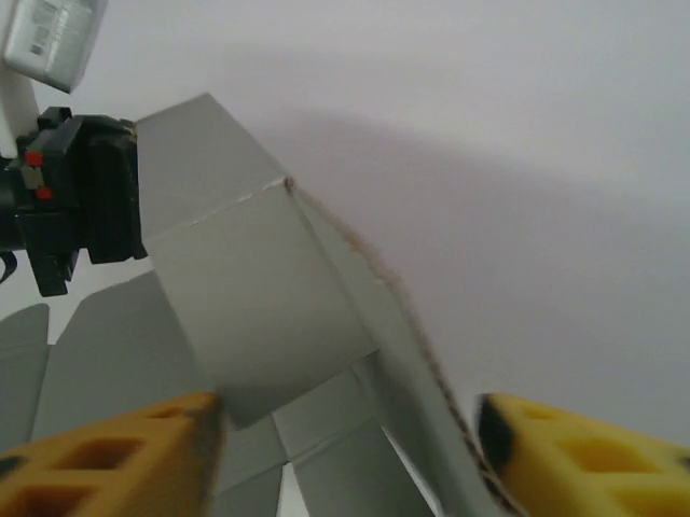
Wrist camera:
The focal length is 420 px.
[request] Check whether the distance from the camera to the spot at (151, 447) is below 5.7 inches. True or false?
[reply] true
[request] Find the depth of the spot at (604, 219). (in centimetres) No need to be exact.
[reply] 26 centimetres
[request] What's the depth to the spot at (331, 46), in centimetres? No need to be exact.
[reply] 39 centimetres
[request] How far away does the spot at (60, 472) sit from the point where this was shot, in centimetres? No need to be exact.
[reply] 6 centimetres
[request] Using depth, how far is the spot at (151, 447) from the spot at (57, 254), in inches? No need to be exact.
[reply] 7 inches
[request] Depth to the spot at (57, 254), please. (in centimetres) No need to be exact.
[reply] 19 centimetres
